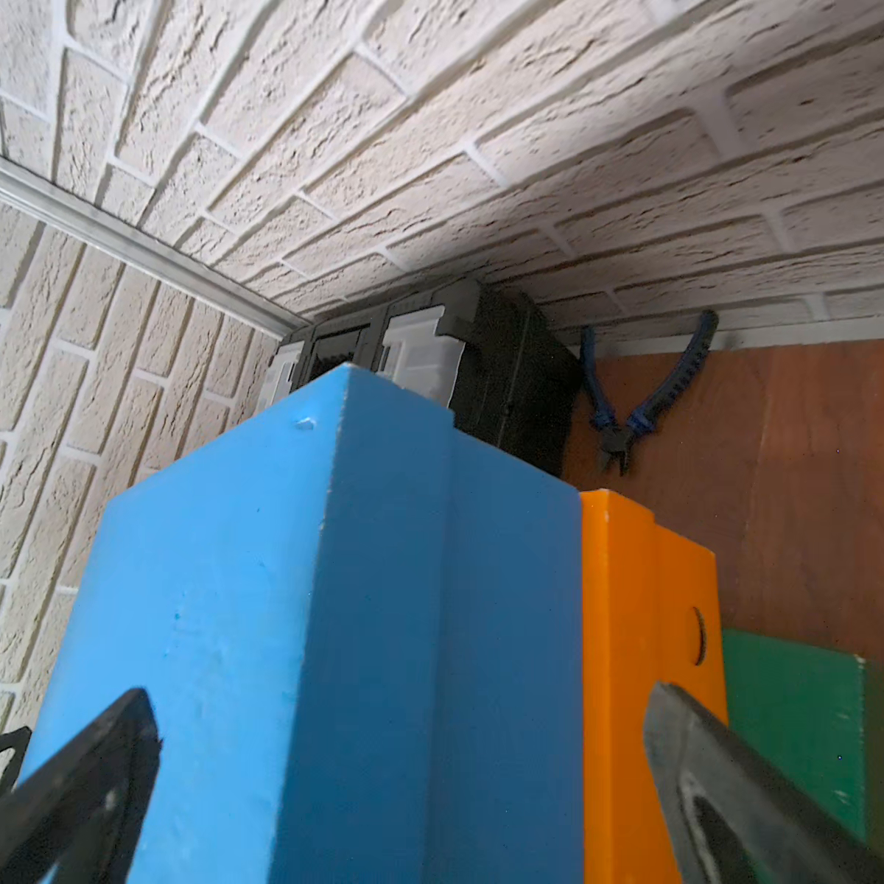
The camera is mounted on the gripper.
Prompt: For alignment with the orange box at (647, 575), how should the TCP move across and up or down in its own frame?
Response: 9.8 centimetres right, then 5.2 centimetres down

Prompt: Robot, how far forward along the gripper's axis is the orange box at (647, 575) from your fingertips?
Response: Approximately 9.8 centimetres

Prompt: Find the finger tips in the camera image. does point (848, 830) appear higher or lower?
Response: Lower

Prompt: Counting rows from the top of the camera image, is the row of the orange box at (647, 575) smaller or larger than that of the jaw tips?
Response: Smaller

